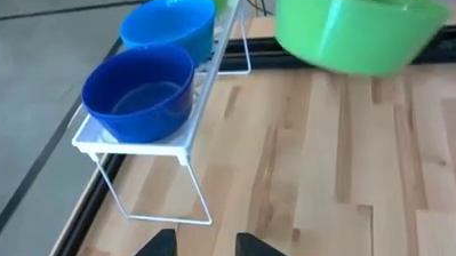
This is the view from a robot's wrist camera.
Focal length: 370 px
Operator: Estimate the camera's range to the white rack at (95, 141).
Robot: 15.6 inches
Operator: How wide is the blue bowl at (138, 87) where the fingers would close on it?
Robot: 4.6 inches
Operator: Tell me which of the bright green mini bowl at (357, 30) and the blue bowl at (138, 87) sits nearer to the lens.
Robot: the bright green mini bowl
